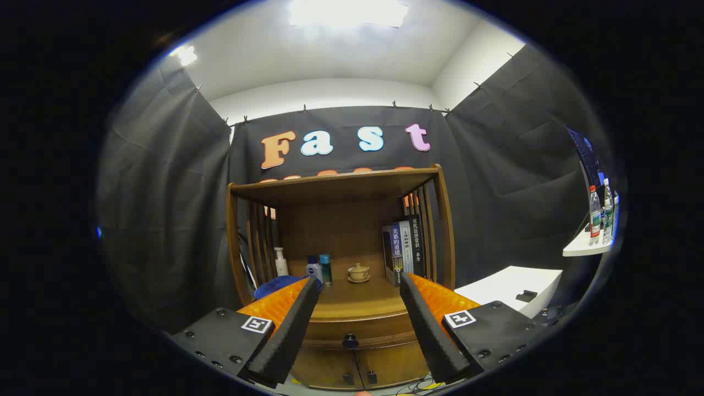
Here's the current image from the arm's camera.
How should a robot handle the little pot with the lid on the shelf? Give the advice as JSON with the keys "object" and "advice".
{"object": "small lidded pot", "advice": "Grip it gently around the body, keep it upright, and move slowly so the lid doesn't slip off."}
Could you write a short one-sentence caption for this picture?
A robot gripper reaches toward a wooden cabinet holding bottles, books and a small teapot, with colourful letters on the dark cloth behind it.
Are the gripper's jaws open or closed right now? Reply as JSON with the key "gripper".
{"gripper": "open"}
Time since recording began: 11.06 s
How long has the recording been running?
11.06 s
What's nearer the camera in this picture, the spot at pixel [357, 300] or the white pump bottle at pixel [281, 262]?
The spot at pixel [357, 300]
